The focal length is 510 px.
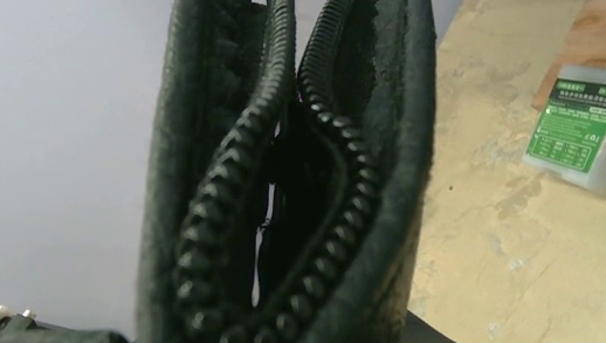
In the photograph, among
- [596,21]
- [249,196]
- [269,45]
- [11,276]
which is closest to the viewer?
[249,196]

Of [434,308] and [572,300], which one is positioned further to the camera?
[434,308]

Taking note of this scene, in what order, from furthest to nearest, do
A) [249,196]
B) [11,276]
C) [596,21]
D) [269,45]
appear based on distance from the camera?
[11,276], [596,21], [269,45], [249,196]

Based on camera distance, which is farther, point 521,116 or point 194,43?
point 521,116

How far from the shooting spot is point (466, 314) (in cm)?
53.9

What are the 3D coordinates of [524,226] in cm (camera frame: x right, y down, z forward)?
(23.1, 5.7, 52.6)

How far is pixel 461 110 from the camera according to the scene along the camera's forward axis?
693 mm

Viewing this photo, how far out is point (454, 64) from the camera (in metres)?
0.748

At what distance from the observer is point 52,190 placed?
2.181ft

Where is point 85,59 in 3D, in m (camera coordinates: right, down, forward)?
(-0.277, -0.143, 0.649)

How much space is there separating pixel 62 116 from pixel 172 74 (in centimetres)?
65.3

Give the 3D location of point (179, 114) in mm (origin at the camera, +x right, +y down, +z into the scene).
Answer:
(-16, -8, 67)

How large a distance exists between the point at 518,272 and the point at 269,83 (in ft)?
1.632

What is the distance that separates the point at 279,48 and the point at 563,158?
1.492ft

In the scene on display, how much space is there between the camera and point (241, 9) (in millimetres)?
90

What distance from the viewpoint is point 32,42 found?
0.623 metres

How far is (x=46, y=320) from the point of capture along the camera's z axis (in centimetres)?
69.7

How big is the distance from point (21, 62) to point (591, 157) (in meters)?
0.638

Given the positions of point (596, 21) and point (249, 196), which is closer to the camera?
point (249, 196)

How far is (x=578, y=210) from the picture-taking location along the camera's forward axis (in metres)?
0.483

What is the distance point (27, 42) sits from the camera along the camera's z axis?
24.45 inches

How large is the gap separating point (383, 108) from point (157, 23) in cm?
65.5
